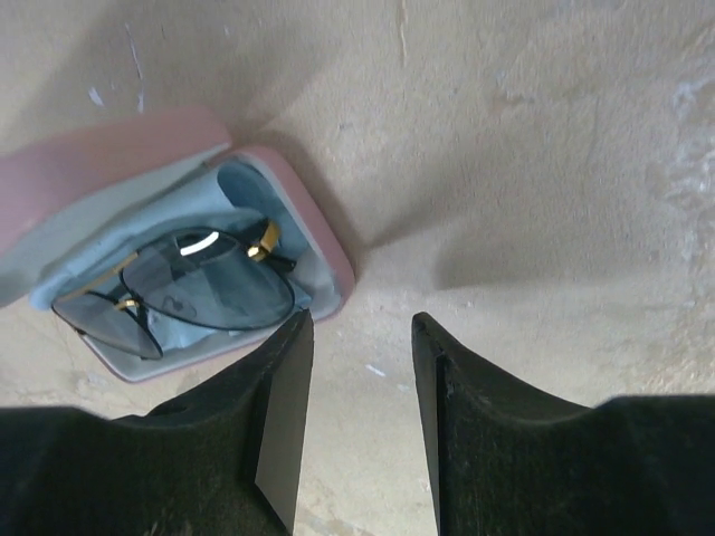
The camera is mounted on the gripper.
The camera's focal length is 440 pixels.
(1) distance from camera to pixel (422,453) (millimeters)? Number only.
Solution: 205
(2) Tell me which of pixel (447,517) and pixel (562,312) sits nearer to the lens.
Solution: pixel (447,517)
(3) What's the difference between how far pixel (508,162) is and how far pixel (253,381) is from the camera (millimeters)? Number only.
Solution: 42
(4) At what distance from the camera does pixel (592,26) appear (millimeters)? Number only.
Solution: 108
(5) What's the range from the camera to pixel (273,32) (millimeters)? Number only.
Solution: 135
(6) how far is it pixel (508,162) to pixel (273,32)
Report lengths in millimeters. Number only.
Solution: 83
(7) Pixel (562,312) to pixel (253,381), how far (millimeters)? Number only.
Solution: 108
